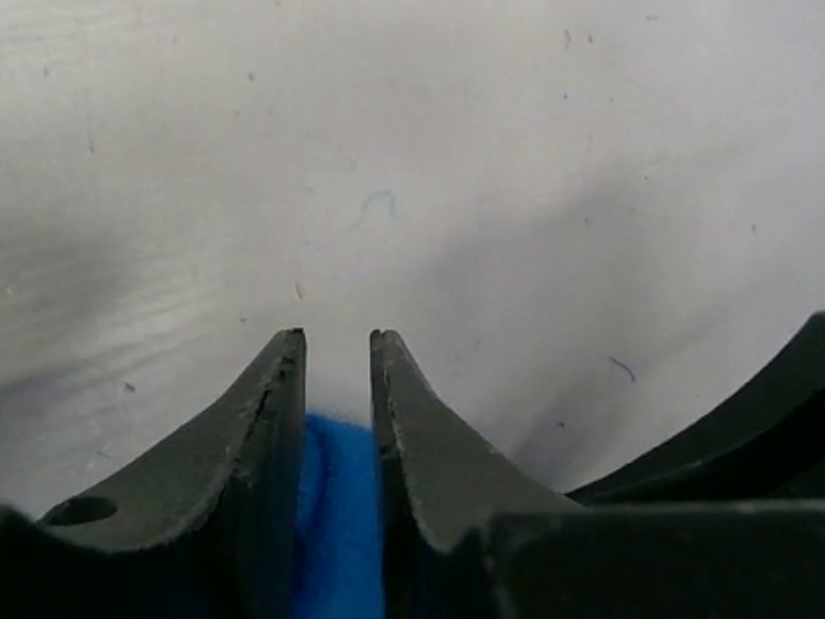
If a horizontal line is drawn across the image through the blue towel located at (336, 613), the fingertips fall above it.
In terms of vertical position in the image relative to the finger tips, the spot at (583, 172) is further up.
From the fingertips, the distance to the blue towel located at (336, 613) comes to 3.7 inches.
